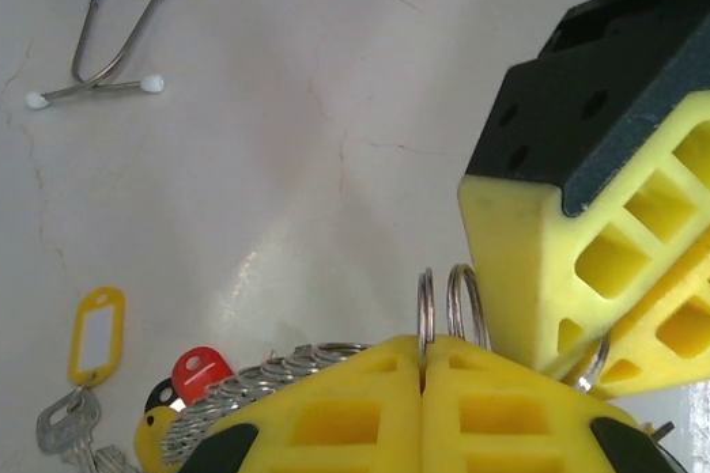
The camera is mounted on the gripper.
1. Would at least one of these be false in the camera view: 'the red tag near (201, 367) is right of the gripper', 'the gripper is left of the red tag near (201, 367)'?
Yes
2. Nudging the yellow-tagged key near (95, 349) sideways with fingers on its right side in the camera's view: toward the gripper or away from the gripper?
Away from the gripper
